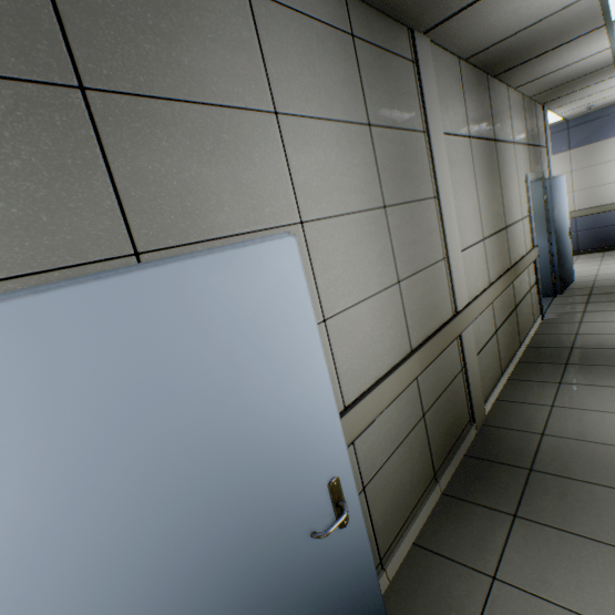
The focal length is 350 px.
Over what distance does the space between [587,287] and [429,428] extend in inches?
237

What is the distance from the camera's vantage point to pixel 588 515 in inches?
87.1

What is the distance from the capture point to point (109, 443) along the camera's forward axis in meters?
0.87

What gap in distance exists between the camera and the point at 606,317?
5.17m

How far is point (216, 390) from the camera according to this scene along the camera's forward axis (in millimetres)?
1079

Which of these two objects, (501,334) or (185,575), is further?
(501,334)

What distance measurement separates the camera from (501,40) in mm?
3337

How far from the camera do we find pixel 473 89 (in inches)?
148

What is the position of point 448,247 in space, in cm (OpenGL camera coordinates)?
(114, 48, -297)

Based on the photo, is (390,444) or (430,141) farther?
(430,141)

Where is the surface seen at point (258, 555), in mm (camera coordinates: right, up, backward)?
(-167, -841, -1160)

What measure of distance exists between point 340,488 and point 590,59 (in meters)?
5.87

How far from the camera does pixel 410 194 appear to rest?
2.57 meters

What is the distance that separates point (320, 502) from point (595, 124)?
11.1 metres

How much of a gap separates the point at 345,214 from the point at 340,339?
0.68m

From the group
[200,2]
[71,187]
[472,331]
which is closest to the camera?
[71,187]

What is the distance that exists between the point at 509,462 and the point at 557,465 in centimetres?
31

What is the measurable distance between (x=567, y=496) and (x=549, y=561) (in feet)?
1.85

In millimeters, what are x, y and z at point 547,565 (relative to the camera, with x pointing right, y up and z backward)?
(1320, -1428, -1966)

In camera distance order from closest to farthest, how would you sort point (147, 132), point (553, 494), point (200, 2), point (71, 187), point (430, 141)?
point (71, 187), point (147, 132), point (200, 2), point (553, 494), point (430, 141)

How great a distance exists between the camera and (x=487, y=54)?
3.54 m

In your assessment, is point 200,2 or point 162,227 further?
point 200,2

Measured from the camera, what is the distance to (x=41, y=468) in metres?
0.77
